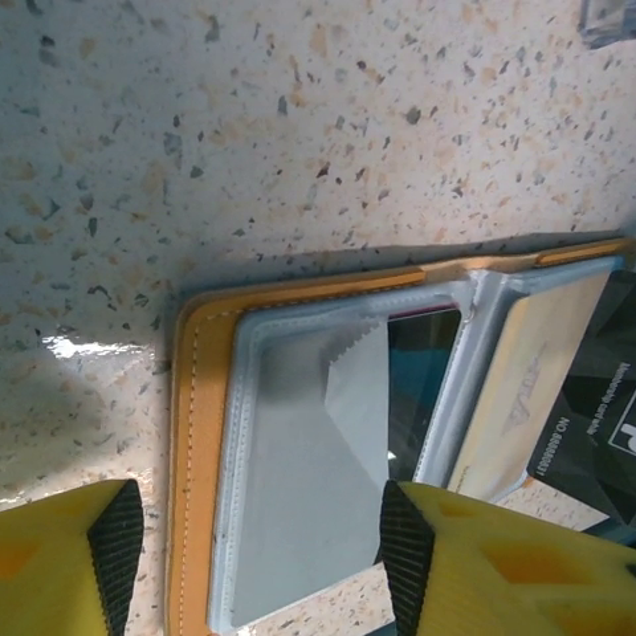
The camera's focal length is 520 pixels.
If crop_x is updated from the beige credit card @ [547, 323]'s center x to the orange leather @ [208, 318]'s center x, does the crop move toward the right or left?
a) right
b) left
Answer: b
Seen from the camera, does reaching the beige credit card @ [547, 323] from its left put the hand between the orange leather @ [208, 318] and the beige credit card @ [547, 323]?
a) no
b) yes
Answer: b
